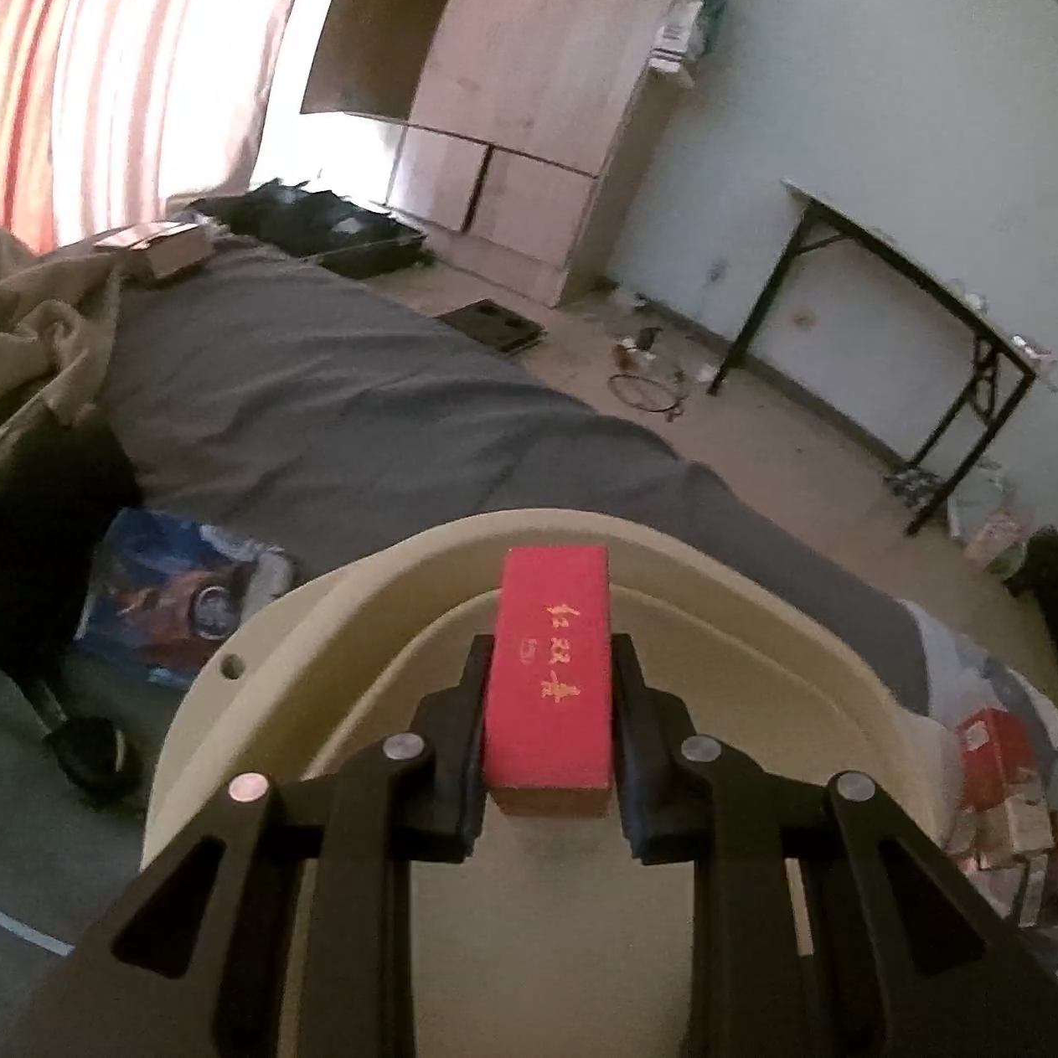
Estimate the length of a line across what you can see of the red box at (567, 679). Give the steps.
Actual span ~ 2.2 cm
Edges: (488, 679), (611, 679)
Span in the image = 611 - 488 = 123 px
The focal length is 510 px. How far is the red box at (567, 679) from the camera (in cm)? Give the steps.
Depth = focal length * actual span / span in the image = 510 * 2.2 / 123 = 9.1 cm
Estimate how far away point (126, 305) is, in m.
0.227
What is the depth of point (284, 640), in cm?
12.4
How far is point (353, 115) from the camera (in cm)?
131.7
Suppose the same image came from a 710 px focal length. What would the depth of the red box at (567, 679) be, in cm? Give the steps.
Depth = focal length * actual span / span in the image = 710 * 2.2 / 123 = 12.7 cm
